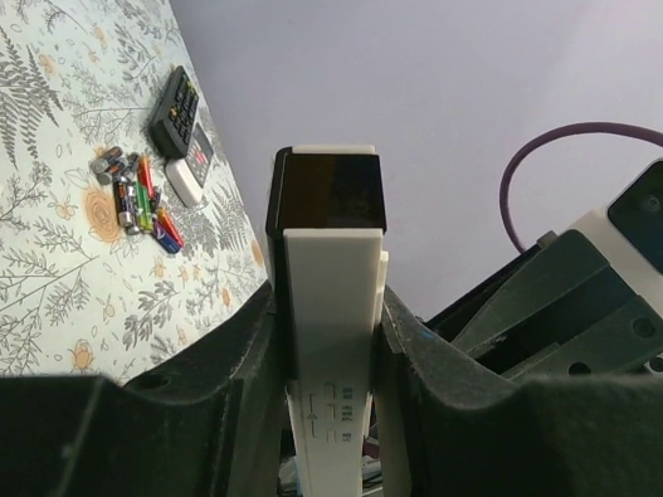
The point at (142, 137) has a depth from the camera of 19.2 in.
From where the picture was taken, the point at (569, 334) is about 8.2 in away.
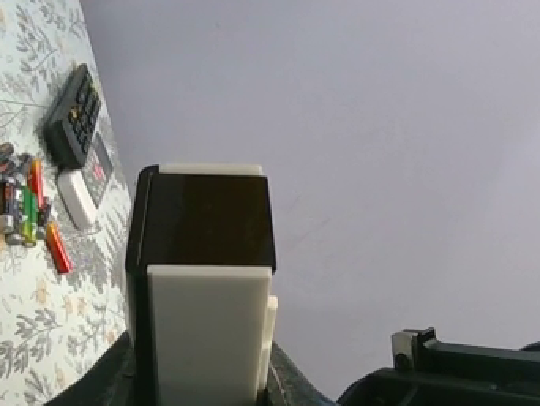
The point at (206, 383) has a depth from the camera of 4.1 in.
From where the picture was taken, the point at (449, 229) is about 31.1 in away.
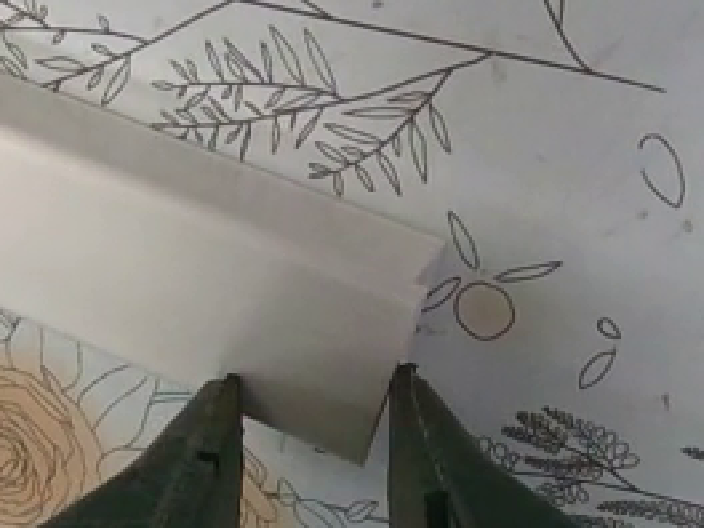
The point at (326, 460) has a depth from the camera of 7.0 in.
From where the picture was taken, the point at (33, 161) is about 5.8 in away.
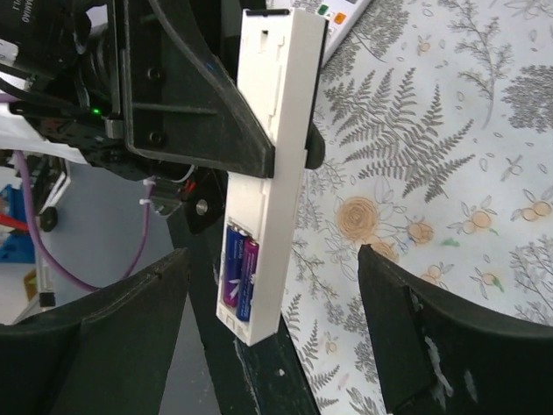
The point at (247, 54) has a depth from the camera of 5.4 in.
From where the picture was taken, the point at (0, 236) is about 70.8 in away.
